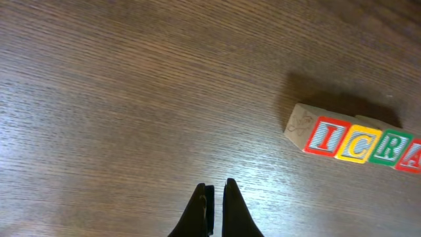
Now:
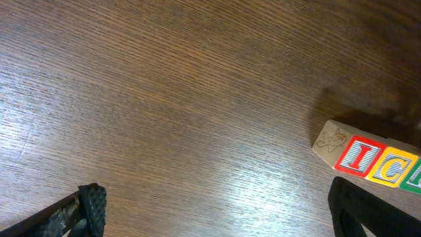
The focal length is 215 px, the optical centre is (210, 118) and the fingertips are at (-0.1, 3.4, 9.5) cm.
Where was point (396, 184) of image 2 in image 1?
[365, 160]
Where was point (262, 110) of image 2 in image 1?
[230, 99]
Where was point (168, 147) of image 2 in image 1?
[138, 145]
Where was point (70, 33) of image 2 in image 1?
[14, 35]
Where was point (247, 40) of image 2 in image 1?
[206, 29]
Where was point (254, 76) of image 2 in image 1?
[218, 65]
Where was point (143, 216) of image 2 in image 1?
[122, 218]
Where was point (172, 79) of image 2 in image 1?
[133, 76]
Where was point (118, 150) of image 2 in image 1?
[86, 153]
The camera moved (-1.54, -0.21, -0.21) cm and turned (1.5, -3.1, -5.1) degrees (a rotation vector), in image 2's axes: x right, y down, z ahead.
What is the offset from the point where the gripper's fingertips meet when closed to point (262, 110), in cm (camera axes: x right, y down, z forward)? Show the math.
In image 1: (230, 99)
Lens distortion: small
With the camera's turn undone = (230, 99) rotated by (-1.5, 3.1, 5.1) degrees = (243, 107)
Shift in x = 243 - 262 = -19 px
Pixels from centre = 243 - 210 = 33 px
Depth = (focal length × move right - pixels from centre × move ahead) / shift = (215 × (-1.54) - 33 × (-0.21)) / (-19) = (-331.1 - (-6.93)) / (-19) = -324.17 / (-19) = 17.1 cm
Right of the camera = (x - centre x) × depth / focal length = (262 - 210) × 17.1 / 215 = 4.1 cm
Down from the camera = (y - centre y) × depth / focal length = (110 - 118) × 17.1 / 215 = -0.6 cm
From the fingertips = (right, down, depth) - fingertips = (4.1, -0.6, 17.1) - (-0.1, 3.4, 9.5) = (4.2, -4.0, 7.6) cm
Between the fingers? no
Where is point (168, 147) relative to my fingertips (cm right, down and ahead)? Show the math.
In image 1: (138, 145)
Lens distortion: small
With the camera's turn undone = (138, 145) rotated by (-1.5, 3.1, 5.1) degrees = (148, 144)
Shift in x = 148 - 168 = -20 px
Pixels from centre = 148 - 210 = -62 px
Depth = (focal length × move right - pixels from centre × move ahead) / shift = (215 × (-1.54) - (-62) × (-0.21)) / (-20) = (-331.1 - 13.02) / (-20) = -344.12 / (-20) = 17.2 cm
Right of the camera = (x - centre x) × depth / focal length = (168 - 210) × 17.2 / 215 = -3.4 cm
Down from the camera = (y - centre y) × depth / focal length = (147 - 118) × 17.2 / 215 = 2.3 cm
From the fingertips = (right, down, depth) - fingertips = (-3.4, 2.3, 17.2) - (-0.1, 3.4, 9.5) = (-3.3, -1.1, 7.7) cm
Between the fingers? no
